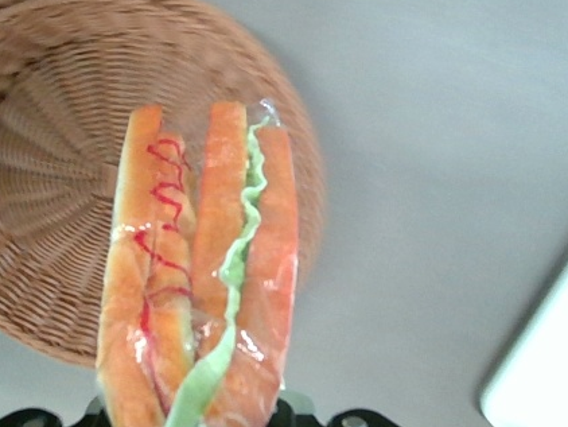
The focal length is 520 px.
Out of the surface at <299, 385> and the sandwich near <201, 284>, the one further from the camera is the surface at <299, 385>.
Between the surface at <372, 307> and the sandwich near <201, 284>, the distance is 36.0 centimeters.
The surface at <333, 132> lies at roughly 39.8 centimeters from the camera.
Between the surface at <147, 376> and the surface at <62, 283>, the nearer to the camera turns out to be the surface at <147, 376>.
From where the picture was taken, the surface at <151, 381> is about 10.7 centimeters away.
